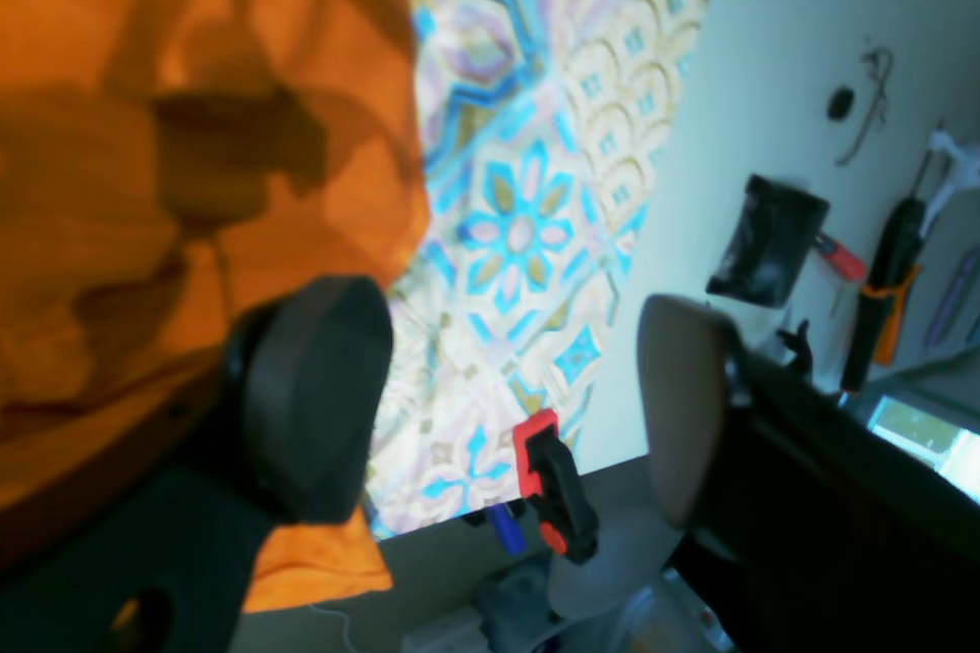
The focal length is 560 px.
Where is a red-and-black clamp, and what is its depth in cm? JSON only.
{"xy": [551, 488], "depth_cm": 32.0}
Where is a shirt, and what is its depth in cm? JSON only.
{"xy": [47, 202], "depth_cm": 14.3}
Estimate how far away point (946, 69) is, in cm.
47.8
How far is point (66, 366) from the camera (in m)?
0.162
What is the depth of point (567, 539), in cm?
32.1
